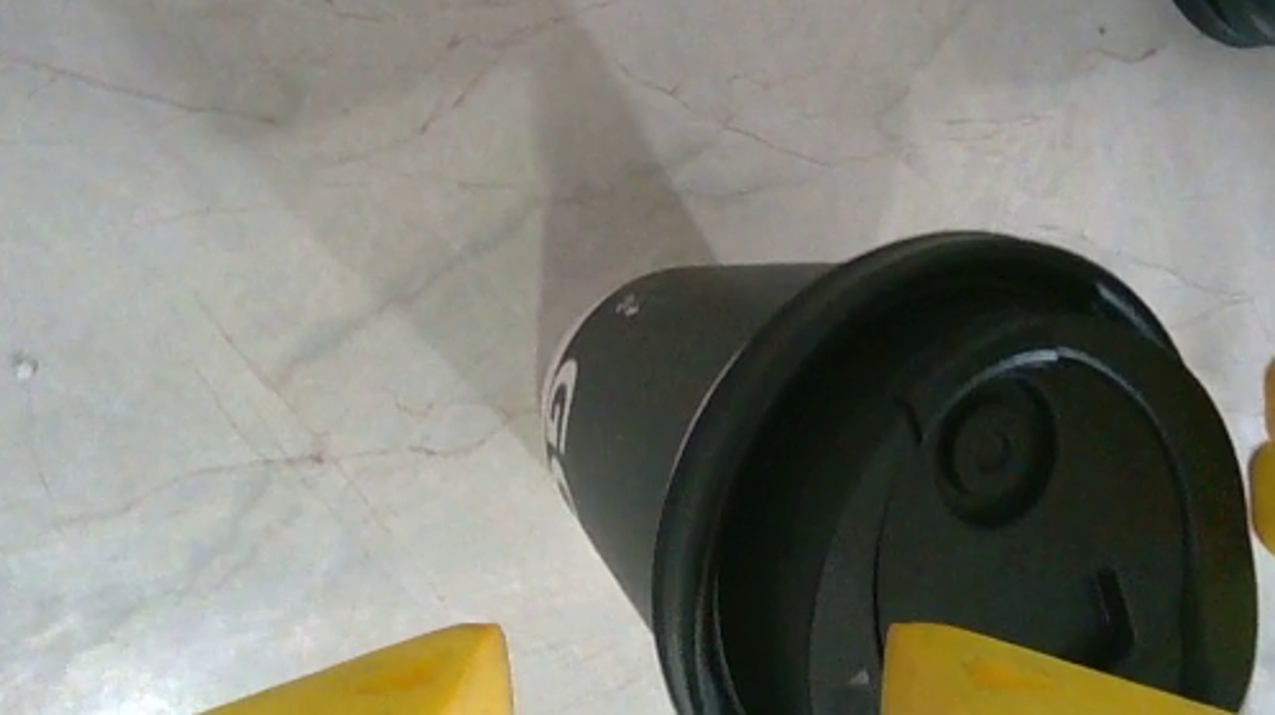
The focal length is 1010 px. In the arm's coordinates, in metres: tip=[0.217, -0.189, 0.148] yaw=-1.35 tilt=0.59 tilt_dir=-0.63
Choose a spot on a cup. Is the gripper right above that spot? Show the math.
Cup: at (652, 397)
Where the gripper would land: (411, 428)
Error right in the picture ≈ 0.018 m
Error up in the picture ≈ 0.017 m
Picture right, in the arm's axes = (cos(yaw), sin(yaw)) = (cos(-1.35), sin(-1.35)) = (0.219, -0.976)
Picture up, in the arm's axes = (-sin(yaw), cos(yaw)) = (0.976, 0.219)
Move = error right × picture right + error up × picture up = 0.018 × (0.219, -0.976) + 0.017 × (0.976, 0.219) = (0.021, -0.014) m
New position = tip + move = (0.217, -0.189) + (0.021, -0.014) = (0.238, -0.203) m
Length of the move = √(0.021² + (-0.014)²) = 0.025 m
Lined up (within 0.02 m)? 0.025 ≥ 0.02, so no
